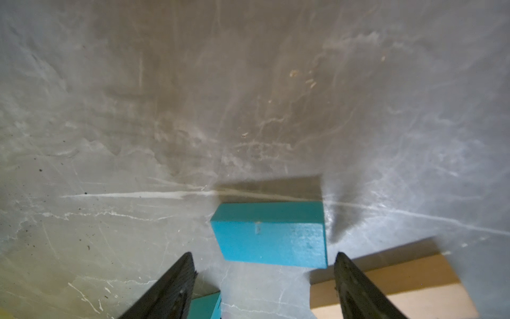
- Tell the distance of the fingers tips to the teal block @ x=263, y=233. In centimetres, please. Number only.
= 1.5
